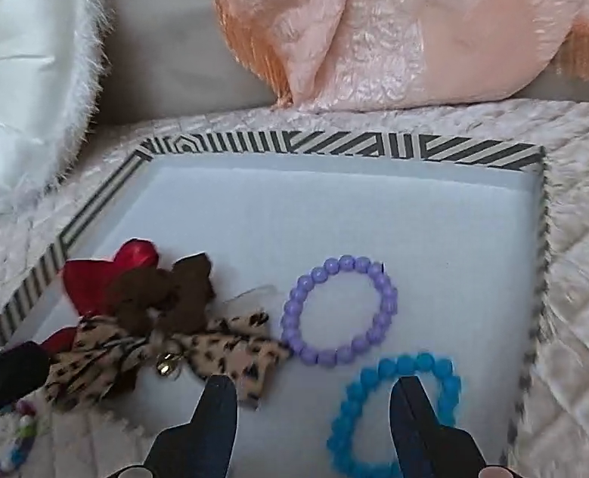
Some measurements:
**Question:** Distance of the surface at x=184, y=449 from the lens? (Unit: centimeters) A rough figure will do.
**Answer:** 8 cm

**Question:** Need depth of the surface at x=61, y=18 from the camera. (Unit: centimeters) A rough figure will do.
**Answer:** 41 cm

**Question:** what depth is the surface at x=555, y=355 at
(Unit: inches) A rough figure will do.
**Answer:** 8 in

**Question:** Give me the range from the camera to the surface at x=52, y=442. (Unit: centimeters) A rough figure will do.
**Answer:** 24 cm

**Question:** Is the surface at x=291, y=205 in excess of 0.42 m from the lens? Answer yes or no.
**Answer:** No

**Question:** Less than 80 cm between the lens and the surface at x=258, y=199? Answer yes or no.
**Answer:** Yes

